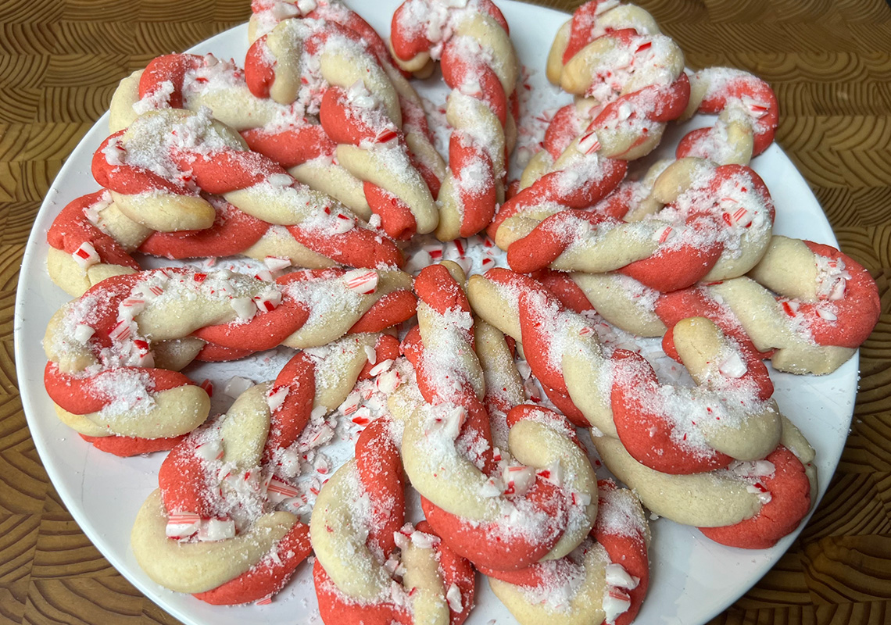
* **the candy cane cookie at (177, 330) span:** 11.0 centimeters.
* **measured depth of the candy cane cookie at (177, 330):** 25.3 centimeters.
